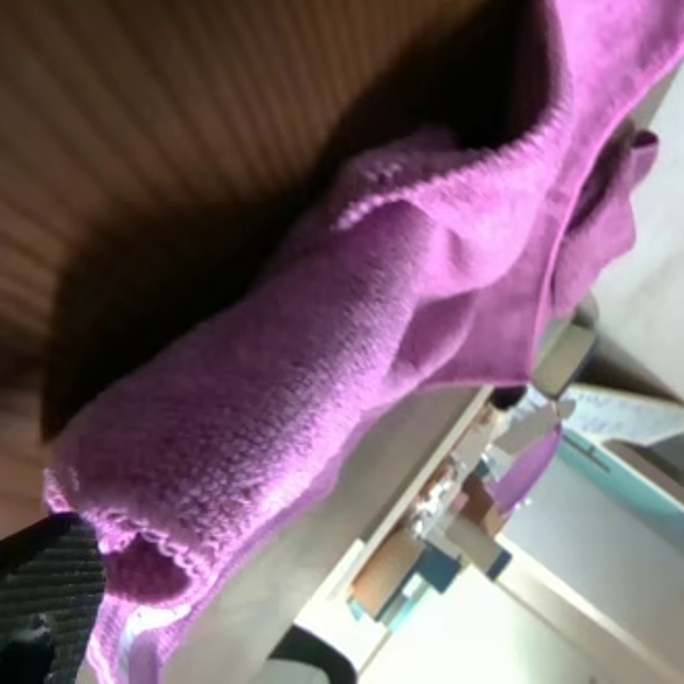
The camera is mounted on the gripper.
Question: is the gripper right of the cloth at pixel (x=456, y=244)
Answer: No

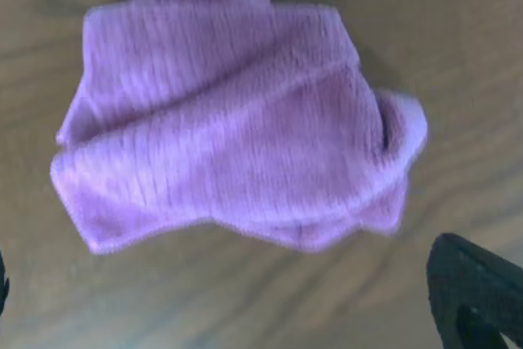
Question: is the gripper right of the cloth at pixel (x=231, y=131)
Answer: No

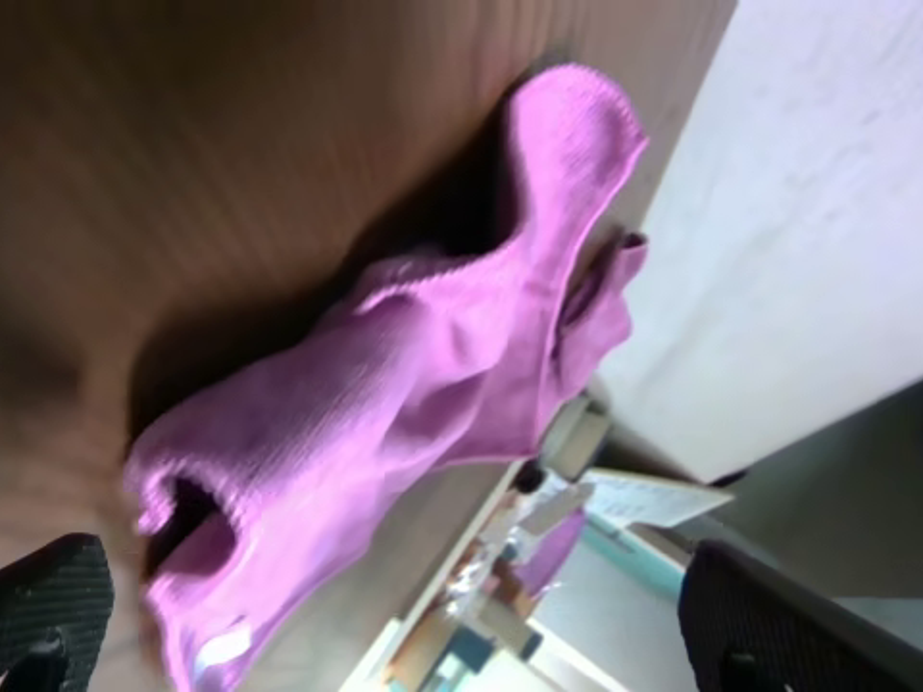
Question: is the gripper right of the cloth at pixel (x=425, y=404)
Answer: No

